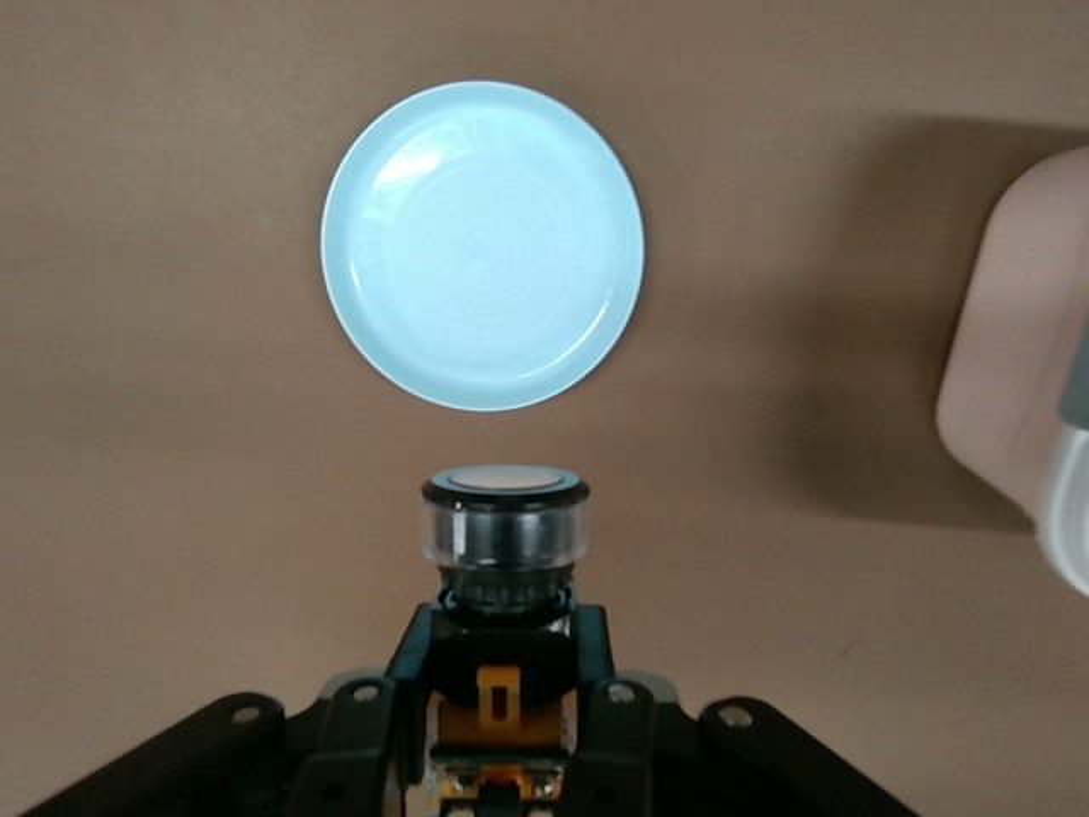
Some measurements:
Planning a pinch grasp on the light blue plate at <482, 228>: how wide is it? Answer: Roughly 18.5 centimetres
